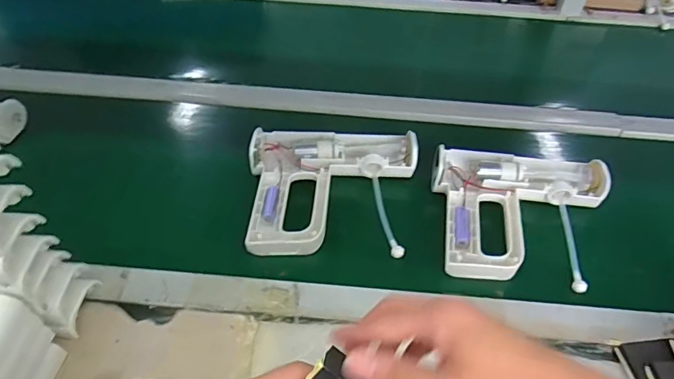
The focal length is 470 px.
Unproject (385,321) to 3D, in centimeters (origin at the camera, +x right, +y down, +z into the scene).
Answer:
(3.0, 8.2, 29.3)

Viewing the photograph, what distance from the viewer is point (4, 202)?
1.210ft

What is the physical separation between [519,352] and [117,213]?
0.74 m

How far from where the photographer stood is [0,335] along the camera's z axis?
1.220ft

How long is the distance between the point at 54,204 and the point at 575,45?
1121 mm

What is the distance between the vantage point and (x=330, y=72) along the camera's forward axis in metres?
1.42

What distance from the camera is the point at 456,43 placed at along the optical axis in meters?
1.21

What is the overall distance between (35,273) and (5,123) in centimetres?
33.9

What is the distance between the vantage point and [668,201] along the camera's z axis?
23.49 inches

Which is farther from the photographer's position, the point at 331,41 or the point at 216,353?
the point at 331,41

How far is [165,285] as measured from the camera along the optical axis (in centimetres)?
53.8

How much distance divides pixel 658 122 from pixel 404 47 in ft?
2.23

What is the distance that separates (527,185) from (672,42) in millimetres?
859

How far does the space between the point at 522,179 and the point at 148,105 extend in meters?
0.61

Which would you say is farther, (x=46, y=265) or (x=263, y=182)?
(x=263, y=182)

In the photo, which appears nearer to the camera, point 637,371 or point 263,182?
point 637,371

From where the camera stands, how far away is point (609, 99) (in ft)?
4.07

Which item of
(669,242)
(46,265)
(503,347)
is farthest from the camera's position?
(669,242)

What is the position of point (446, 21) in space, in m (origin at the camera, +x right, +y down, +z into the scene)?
(0.275, -0.423, 1.181)

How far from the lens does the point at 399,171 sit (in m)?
0.61

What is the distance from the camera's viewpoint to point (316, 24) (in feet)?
4.29

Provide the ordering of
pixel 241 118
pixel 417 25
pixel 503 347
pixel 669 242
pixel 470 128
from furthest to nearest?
1. pixel 417 25
2. pixel 241 118
3. pixel 470 128
4. pixel 669 242
5. pixel 503 347

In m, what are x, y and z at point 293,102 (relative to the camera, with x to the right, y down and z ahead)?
(-0.082, -0.162, 0.877)
